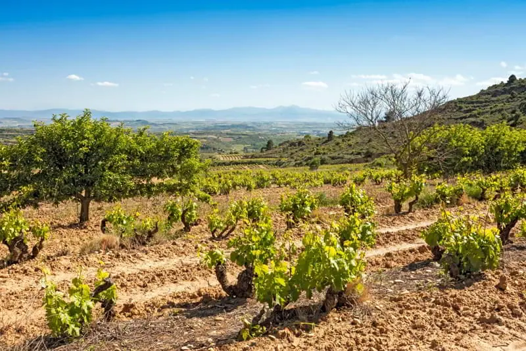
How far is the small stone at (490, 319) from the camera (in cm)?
464.1
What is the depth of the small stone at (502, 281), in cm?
552.0
